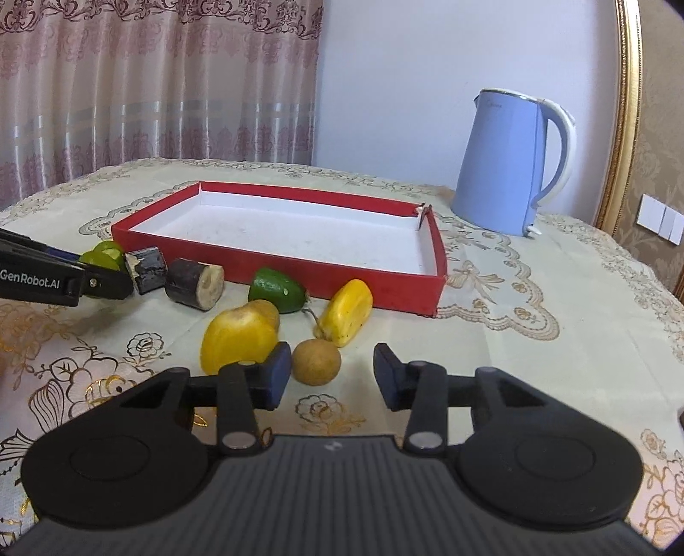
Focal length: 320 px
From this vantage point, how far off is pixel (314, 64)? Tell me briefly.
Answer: About 1.234 m from the camera.
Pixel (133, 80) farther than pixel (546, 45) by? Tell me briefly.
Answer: Pixel (133, 80) is farther by 0.113 m.
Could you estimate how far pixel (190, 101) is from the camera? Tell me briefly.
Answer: The camera is 0.964 m from pixel (190, 101).
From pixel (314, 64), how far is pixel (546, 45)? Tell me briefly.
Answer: I get 0.993 m.
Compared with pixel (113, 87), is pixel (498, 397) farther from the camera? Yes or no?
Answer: no
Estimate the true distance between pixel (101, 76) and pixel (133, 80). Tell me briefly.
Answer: It's about 0.137 m.
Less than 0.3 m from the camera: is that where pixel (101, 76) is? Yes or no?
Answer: no
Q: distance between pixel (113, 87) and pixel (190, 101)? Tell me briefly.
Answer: Best guess: 0.311 m.
